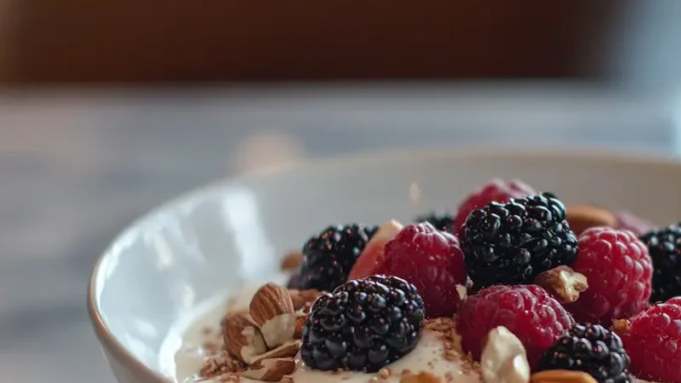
Input: Where along the depth axis is the red raspberry at (512, 316), counting from the camera? (Unit: m) Answer in JSON.
Output: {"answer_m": 0.346}
Input: Let me know the depth of pixel (472, 269). (Unit: m) Answer in JSON.
Output: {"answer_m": 0.364}
Input: What's the z-distance of pixel (328, 329) from the camera? (Unit: m) Answer in JSON.
Output: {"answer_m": 0.346}
Input: How far are pixel (550, 354) and the red raspberry at (512, 316) from each other? (Unit: m) Answer in JSON.
Output: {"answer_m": 0.012}
Input: Estimate the distance between the camera and the dark blackberry at (363, 324). (Unit: m) Answer in JSON.
Output: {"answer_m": 0.342}
Input: At what distance from the camera does pixel (656, 342) appear? (Unit: m) Answer in JSON.
Output: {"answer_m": 0.353}
